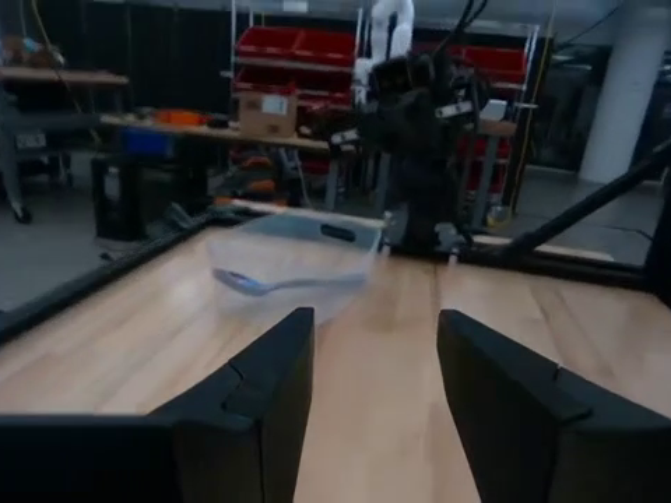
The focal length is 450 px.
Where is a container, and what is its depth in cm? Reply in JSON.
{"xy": [281, 249], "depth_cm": 71.9}
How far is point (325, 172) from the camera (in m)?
3.50
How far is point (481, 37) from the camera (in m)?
3.80
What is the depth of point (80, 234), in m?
2.91
